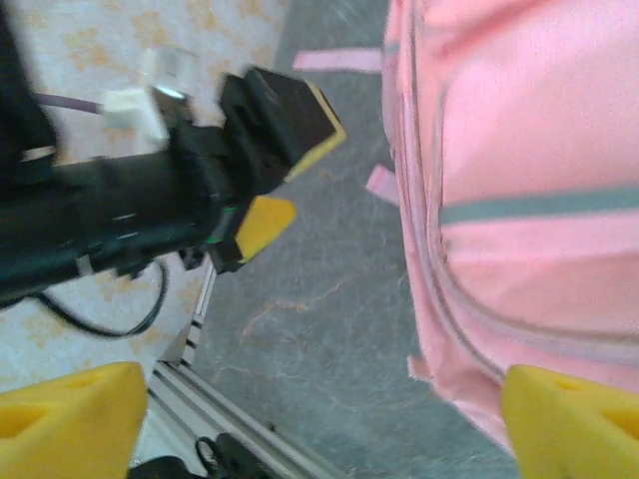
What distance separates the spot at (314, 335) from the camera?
39.0 cm.

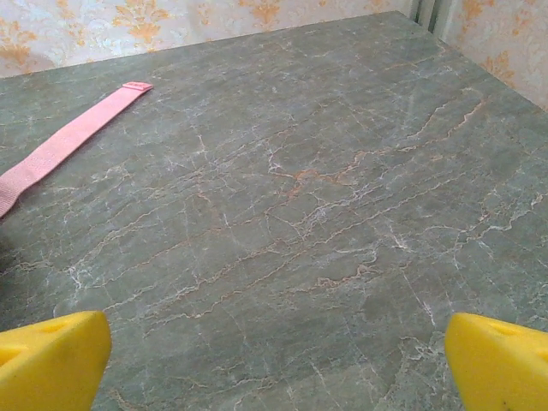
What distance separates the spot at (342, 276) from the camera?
18.0 cm.

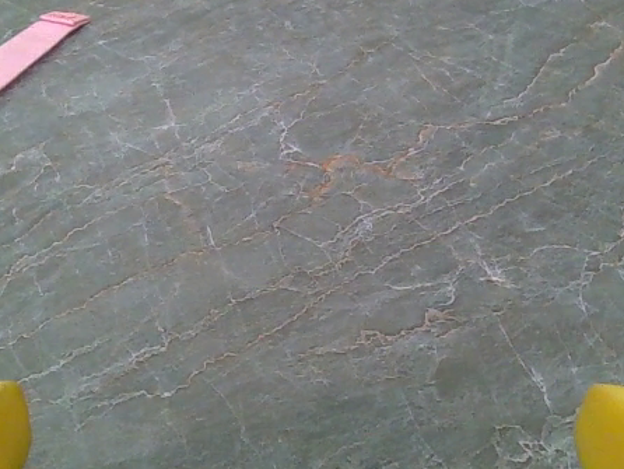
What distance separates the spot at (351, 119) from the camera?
25.3 cm.

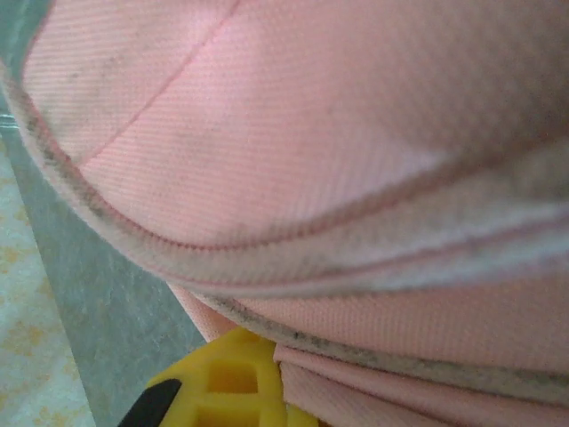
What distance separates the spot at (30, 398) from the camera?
53.0 cm.

